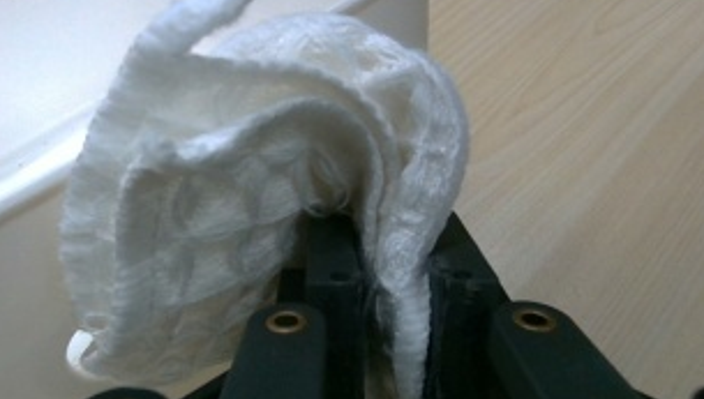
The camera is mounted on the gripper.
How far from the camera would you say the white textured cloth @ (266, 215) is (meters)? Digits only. 0.091
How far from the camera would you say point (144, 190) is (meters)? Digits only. 0.080
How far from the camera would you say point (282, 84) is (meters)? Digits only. 0.084
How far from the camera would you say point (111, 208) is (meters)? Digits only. 0.083
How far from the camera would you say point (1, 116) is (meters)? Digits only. 0.282
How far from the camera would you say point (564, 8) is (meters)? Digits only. 0.338
